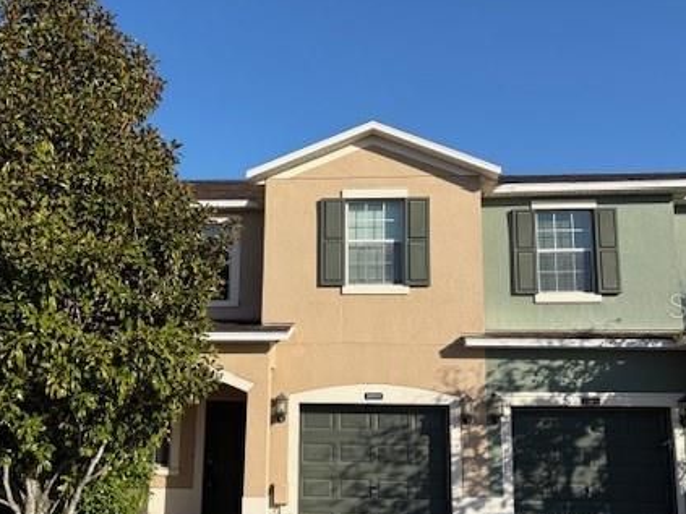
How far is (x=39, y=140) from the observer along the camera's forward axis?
7801 millimetres

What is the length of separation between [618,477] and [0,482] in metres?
9.91

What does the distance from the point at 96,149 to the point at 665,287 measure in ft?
34.2

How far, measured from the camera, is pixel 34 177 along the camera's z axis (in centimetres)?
761

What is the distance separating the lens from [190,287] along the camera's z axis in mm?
8484

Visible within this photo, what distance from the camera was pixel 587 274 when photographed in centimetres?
1430

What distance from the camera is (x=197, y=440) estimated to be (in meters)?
14.9

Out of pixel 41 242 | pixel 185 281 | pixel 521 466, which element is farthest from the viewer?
pixel 521 466

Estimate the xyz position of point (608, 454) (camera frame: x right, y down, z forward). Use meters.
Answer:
(4.54, 3.38, 13.46)

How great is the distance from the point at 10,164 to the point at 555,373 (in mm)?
9584

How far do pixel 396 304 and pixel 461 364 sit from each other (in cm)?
153

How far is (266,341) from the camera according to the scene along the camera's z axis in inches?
510

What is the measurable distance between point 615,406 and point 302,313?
5574 mm

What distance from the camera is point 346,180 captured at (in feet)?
47.6

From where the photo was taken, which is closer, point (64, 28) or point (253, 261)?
point (64, 28)

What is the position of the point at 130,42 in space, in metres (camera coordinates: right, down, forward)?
(-2.42, -2.43, 8.98)

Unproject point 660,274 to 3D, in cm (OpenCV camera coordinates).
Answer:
(561, 33, 1418)

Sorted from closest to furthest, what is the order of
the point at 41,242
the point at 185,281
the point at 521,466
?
the point at 41,242 < the point at 185,281 < the point at 521,466

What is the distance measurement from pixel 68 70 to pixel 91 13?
2.61ft

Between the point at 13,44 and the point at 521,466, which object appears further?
the point at 521,466

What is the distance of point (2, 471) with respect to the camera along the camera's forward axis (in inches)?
303

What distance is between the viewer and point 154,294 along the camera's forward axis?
26.4ft
